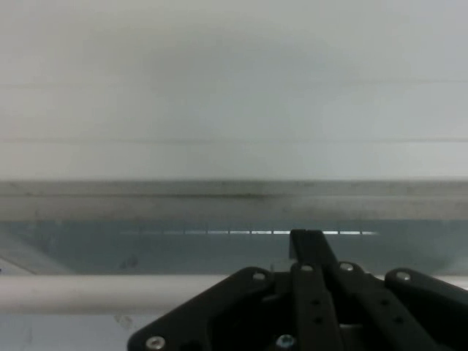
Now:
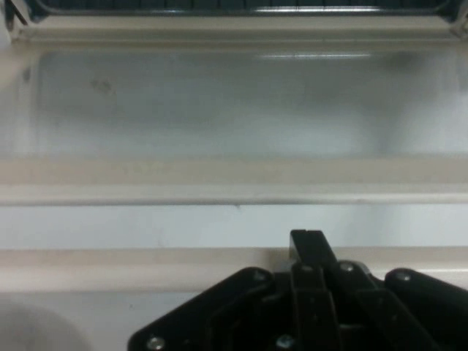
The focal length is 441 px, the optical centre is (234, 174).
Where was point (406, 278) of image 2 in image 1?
on the gripper
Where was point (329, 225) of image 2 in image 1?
out of view
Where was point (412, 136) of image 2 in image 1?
out of view
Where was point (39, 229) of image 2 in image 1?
out of view
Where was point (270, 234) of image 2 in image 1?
out of view
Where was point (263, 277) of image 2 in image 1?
on the gripper
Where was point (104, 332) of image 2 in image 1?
out of view
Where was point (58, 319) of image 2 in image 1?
out of view
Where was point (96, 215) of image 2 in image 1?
out of view
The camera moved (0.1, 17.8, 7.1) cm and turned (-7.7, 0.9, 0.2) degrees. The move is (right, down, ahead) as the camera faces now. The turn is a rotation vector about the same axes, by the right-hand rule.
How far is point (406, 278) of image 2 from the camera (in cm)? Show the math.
Same point in image 1: it moves with the camera, so can't triangulate
Depth ~ 13.4 cm
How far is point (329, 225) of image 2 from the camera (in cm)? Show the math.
Same point in image 1: out of view, so can't triangulate
Depth ~ 38.0 cm
